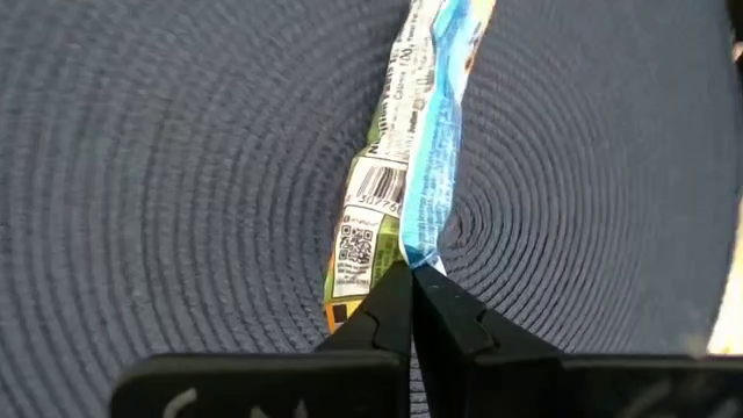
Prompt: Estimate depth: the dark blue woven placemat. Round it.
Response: about 0.12 m

